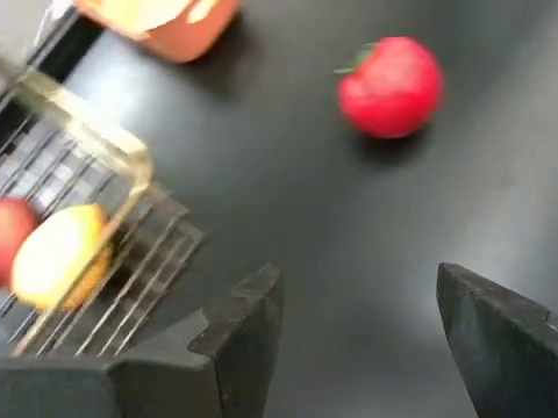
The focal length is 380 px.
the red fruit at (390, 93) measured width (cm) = 7
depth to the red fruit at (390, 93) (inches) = 10
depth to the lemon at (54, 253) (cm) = 26
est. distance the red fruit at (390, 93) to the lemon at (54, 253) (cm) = 26
